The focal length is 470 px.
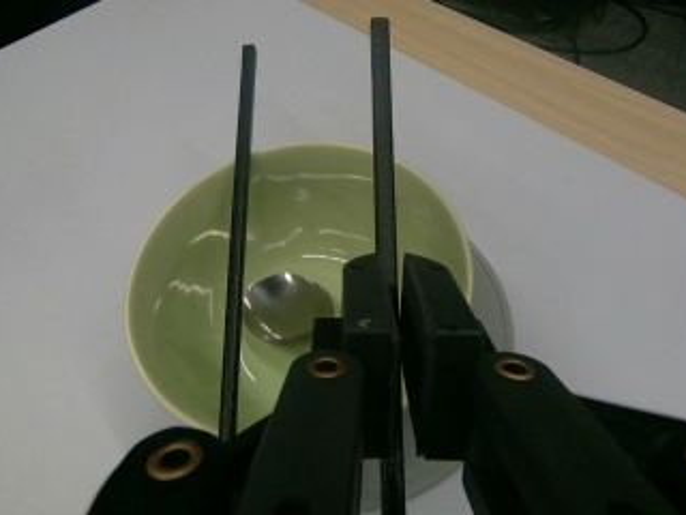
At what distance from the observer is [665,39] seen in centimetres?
143.4

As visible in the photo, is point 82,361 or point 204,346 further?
point 82,361

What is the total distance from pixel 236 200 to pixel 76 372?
0.121 metres

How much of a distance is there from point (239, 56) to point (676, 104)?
4.580 ft

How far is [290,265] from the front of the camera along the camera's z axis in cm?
22.4

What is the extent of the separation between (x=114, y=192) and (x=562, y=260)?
26.2 centimetres

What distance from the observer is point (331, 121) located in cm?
30.7

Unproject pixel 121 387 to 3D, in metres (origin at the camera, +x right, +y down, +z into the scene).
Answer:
(-0.105, 0.061, 0.219)

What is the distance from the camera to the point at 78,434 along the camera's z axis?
0.686 ft

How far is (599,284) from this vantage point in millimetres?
230

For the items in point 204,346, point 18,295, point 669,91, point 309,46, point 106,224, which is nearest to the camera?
point 204,346

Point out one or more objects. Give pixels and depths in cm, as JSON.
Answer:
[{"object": "metal spoon bowl", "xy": [284, 307], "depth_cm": 21.2}, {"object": "pale green bowl", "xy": [168, 280], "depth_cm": 18.4}]

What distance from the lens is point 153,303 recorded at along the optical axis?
174 mm

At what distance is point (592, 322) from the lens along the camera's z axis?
21.9cm

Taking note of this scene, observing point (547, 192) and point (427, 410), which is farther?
point (547, 192)

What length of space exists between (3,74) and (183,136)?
18.1 cm

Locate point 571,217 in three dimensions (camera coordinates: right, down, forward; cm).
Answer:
(12.5, -2.2, 25.3)

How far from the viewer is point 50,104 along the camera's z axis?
0.339 m
